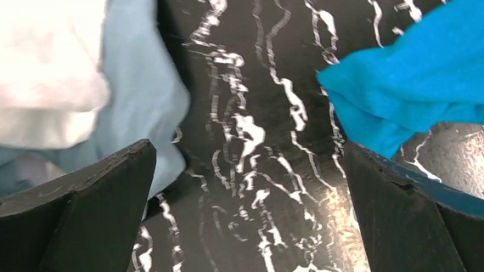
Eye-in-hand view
range to the teal cloth @ (454, 67) from gripper tips: 6.5 inches
